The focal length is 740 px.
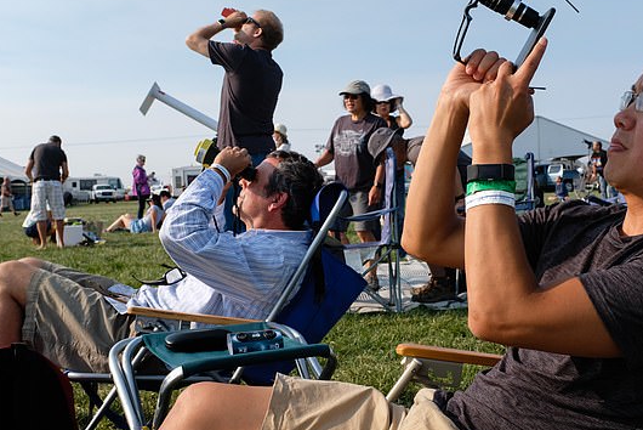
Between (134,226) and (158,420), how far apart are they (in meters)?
14.5

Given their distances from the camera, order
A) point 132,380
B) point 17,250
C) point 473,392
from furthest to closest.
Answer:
point 17,250
point 132,380
point 473,392

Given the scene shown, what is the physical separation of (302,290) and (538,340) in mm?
1742

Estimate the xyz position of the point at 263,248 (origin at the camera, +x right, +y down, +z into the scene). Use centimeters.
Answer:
(-24, 14, 315)

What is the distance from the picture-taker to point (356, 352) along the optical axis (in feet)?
15.2

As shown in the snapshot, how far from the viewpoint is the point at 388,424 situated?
1778 millimetres

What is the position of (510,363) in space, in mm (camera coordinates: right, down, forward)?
(449, 353, 1761)

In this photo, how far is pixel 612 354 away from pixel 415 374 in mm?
892

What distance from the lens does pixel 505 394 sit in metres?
1.69

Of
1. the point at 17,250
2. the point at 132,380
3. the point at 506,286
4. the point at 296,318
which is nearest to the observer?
the point at 506,286

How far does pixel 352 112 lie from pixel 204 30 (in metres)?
2.02

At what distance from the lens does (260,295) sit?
3.08m

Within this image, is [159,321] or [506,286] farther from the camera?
[159,321]

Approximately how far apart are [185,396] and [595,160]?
1882 cm

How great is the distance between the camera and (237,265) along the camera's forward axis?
3.02m

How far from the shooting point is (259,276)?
307 cm

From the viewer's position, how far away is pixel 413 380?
7.68 ft

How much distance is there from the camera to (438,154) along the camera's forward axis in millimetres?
1858

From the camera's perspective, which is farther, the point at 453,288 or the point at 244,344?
the point at 453,288

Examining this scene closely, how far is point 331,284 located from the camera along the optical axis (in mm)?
3131

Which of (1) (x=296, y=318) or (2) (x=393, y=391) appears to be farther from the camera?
(1) (x=296, y=318)

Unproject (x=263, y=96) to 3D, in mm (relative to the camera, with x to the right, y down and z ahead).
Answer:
(-428, -879, 5527)

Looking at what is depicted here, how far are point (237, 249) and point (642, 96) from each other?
1.78 meters
